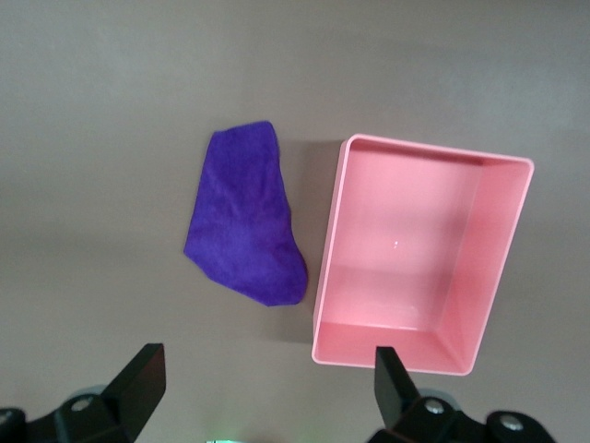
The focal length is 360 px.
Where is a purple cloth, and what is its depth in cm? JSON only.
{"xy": [241, 240], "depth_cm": 55.0}
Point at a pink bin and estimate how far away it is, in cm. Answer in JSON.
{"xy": [425, 214], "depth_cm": 55.2}
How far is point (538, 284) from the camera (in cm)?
59.5
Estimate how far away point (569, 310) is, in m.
0.609
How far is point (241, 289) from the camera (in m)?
0.574
